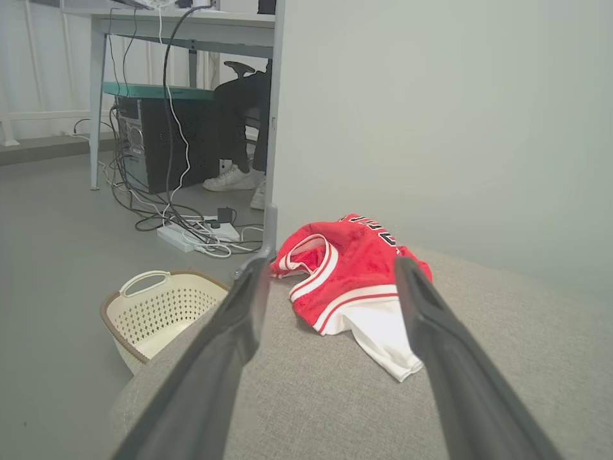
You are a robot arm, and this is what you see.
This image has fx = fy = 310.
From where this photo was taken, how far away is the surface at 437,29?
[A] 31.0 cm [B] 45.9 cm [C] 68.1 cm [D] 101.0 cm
C
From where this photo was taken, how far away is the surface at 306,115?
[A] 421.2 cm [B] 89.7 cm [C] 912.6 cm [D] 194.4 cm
B
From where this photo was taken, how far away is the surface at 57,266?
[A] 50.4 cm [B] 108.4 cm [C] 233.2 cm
B
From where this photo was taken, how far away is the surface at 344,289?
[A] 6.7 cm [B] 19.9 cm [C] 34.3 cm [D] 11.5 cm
C
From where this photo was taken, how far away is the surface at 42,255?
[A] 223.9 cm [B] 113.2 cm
B
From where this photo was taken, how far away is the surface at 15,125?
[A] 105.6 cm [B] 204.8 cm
B
